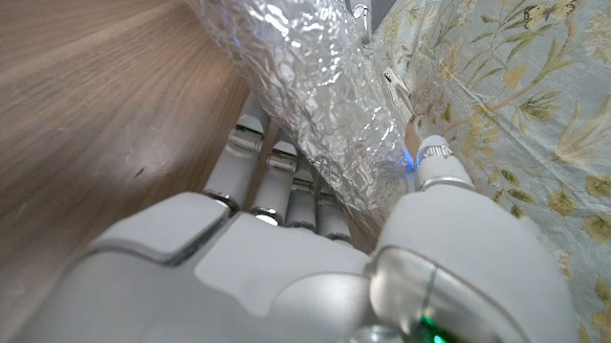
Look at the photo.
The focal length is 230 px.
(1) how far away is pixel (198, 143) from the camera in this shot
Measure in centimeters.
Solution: 22.2
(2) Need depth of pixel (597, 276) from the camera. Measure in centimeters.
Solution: 28.0
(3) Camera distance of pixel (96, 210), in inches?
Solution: 5.9
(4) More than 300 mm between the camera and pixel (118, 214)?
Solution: no
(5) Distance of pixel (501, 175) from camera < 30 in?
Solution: yes
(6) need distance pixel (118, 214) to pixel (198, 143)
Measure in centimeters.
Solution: 8.5
